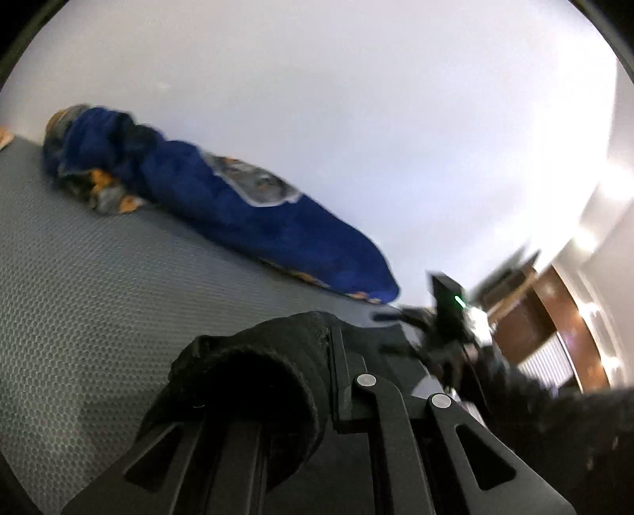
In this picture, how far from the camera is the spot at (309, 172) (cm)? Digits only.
32.6
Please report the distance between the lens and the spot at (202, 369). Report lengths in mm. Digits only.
62
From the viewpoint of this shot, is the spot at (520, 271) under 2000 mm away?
yep
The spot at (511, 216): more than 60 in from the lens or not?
nope
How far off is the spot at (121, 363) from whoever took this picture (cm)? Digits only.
10.8
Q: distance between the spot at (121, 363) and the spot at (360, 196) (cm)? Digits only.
39.7
